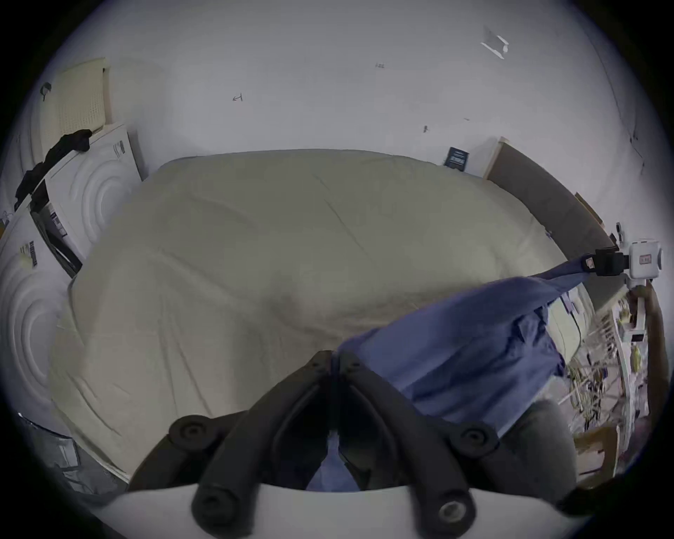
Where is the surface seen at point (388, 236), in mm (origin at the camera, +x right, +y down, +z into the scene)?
(117, -78, 441)

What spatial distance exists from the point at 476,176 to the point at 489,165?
0.706 ft

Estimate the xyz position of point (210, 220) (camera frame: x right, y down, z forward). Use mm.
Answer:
(-303, -120, 406)

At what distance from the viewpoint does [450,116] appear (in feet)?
2.611

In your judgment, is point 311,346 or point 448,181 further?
point 448,181

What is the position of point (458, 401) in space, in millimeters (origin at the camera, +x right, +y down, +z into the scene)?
(174, 190, 211)

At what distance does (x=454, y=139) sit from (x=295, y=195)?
110.3cm

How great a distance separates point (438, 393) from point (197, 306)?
1.298 feet

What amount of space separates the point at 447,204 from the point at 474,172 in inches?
35.08

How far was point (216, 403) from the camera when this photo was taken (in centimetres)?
19.5

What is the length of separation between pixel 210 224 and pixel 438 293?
1.696 ft

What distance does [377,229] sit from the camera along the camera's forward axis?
451 mm

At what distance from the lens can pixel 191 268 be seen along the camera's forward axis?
1.040 ft

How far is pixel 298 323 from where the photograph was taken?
287 millimetres

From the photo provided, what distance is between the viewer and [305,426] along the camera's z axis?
67 millimetres

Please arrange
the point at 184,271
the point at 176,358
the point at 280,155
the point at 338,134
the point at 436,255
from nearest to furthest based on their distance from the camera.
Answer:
the point at 176,358 → the point at 184,271 → the point at 436,255 → the point at 280,155 → the point at 338,134

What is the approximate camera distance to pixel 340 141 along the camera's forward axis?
0.874m

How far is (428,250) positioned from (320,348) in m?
0.327

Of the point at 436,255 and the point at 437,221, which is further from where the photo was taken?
the point at 437,221

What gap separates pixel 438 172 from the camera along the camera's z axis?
84.7 centimetres

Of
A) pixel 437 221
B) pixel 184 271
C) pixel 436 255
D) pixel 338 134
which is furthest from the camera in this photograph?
pixel 338 134

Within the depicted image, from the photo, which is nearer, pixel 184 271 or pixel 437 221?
pixel 184 271

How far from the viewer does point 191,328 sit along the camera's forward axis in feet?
0.823
